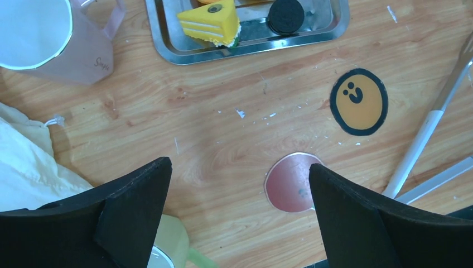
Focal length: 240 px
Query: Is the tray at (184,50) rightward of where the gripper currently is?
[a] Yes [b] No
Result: b
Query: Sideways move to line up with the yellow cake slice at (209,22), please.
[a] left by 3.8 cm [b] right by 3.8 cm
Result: a
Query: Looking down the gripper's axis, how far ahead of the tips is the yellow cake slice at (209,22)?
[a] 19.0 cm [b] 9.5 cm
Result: a
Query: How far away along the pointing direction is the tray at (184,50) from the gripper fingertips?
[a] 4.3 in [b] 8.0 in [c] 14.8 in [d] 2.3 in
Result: b
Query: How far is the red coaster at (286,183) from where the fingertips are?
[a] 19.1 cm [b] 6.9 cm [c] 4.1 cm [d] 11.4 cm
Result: a
